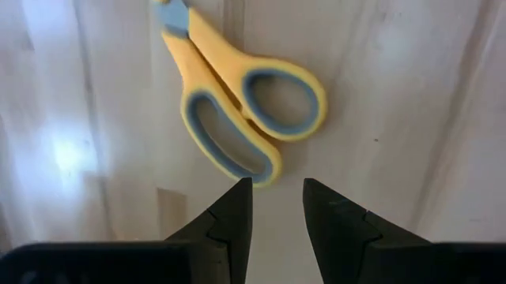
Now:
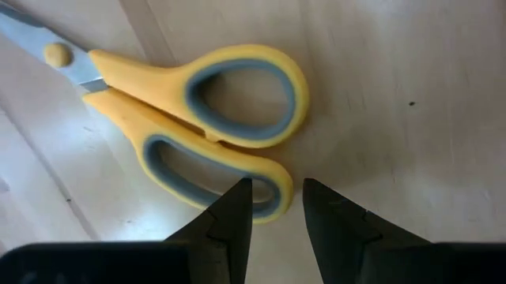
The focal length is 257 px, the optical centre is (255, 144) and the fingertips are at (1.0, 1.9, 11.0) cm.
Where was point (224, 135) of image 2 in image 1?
[254, 117]
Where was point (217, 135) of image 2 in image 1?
[250, 114]
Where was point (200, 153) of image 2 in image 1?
[232, 120]
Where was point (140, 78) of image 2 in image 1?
[216, 46]
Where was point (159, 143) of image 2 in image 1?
[204, 98]
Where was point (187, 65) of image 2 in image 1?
[254, 58]
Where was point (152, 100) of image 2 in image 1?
[216, 66]
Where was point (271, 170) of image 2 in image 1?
[272, 155]
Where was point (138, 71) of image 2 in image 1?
[218, 41]
